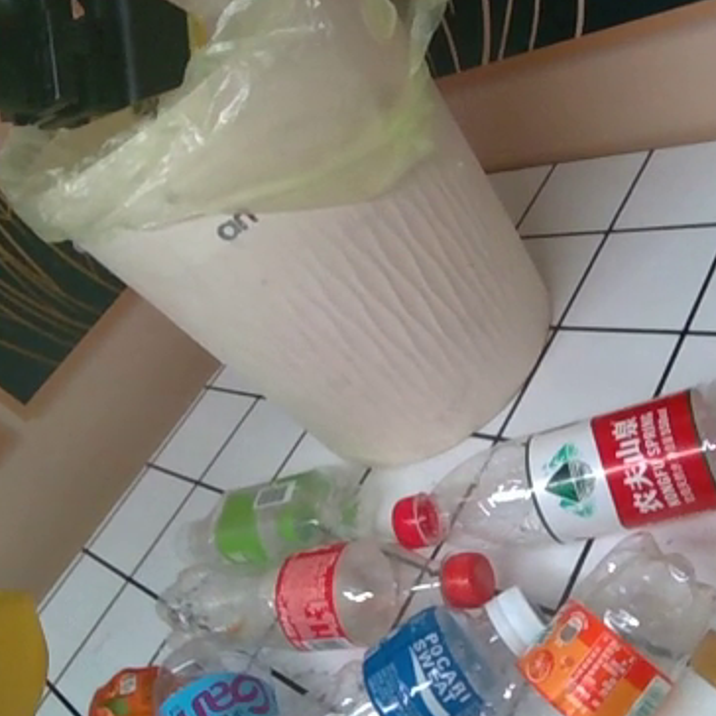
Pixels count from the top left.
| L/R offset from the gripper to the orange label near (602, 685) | right by 0.09 metres |
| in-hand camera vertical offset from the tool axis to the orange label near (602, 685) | down by 0.21 metres |
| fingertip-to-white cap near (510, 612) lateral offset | right by 0.05 metres |
